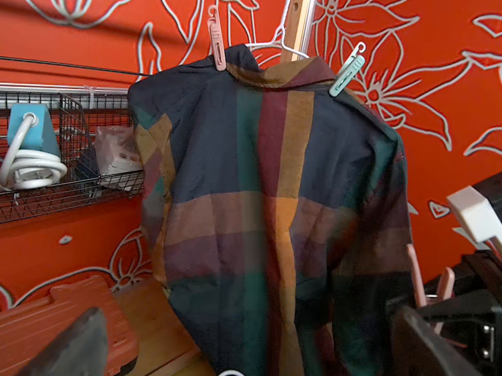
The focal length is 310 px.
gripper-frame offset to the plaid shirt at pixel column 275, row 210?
3.0 centimeters right / 15.5 centimeters down / 25.2 centimeters forward
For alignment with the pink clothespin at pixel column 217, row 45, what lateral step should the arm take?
4.2 centimeters left
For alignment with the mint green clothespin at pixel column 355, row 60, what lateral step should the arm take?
13.4 centimeters right
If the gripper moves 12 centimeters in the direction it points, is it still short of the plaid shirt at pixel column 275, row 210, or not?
yes
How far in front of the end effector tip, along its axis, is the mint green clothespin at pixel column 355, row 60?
34.1 centimeters
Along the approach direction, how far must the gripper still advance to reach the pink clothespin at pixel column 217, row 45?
33.1 centimeters
